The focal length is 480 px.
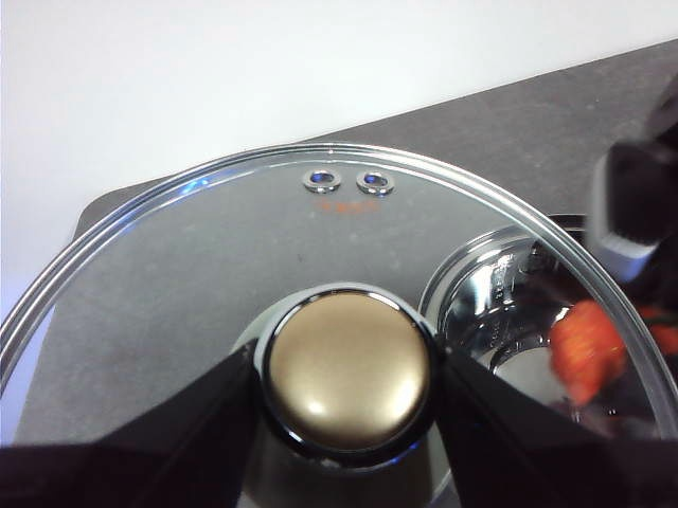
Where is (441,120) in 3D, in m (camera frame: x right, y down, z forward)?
(0.160, -0.229, 0.820)

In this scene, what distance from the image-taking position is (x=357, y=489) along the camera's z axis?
10.5cm

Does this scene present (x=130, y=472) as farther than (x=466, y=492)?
No

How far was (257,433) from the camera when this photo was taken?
0.114 m

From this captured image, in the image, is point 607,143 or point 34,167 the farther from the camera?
point 34,167

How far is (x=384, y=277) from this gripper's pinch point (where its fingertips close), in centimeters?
44.9

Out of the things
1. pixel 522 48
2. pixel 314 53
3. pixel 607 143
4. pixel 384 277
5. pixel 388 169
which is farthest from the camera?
pixel 522 48

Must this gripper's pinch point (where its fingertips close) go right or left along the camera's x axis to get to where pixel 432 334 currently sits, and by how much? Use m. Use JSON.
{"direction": "right", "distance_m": 0.021}

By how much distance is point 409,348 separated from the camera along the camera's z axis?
10.8cm

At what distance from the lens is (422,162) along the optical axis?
0.222 m

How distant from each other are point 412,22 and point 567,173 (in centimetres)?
32.8

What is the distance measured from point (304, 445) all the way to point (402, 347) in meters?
0.029

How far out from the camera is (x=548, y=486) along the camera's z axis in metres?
0.068

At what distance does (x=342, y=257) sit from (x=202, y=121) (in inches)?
13.71

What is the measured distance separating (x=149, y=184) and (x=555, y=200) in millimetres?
641

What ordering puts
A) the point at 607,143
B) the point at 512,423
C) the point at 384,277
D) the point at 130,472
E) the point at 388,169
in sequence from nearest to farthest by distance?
the point at 130,472
the point at 512,423
the point at 388,169
the point at 384,277
the point at 607,143

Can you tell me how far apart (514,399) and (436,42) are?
78.3 cm

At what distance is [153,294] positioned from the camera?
0.641 meters

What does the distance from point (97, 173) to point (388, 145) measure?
1.568 feet

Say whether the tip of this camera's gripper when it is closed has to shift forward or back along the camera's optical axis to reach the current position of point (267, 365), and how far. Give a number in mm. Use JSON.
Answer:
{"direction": "back", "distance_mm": 26}

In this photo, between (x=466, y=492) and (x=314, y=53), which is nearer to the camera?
(x=466, y=492)

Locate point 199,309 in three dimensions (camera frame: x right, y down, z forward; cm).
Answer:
(-18.5, 6.9, 60.6)

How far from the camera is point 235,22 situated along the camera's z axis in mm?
685

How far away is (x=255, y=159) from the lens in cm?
21.4

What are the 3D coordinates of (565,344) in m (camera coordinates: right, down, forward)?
(0.146, 0.060, 0.325)

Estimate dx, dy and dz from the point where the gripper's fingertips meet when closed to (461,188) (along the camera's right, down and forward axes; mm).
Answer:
(52, -57, 86)

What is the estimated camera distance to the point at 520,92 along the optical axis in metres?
0.836
